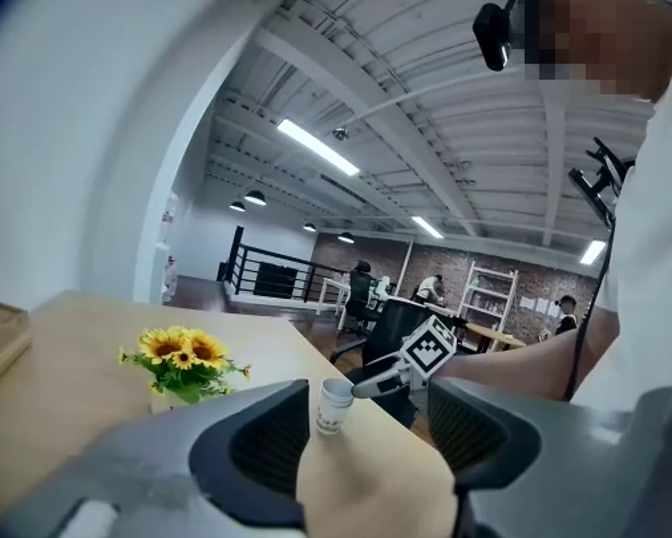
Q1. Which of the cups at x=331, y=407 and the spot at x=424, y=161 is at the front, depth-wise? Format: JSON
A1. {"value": "cups at x=331, y=407"}

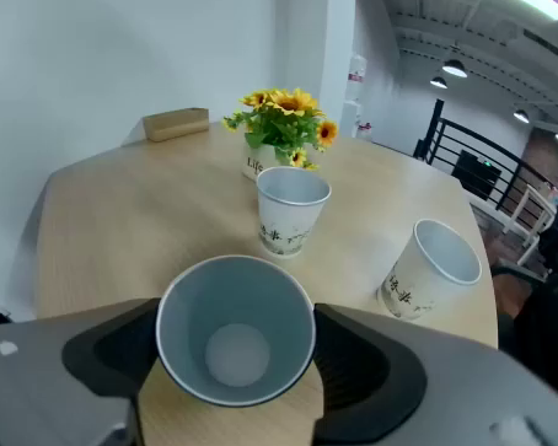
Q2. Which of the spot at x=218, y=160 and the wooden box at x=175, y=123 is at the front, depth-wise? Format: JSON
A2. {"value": "spot at x=218, y=160"}

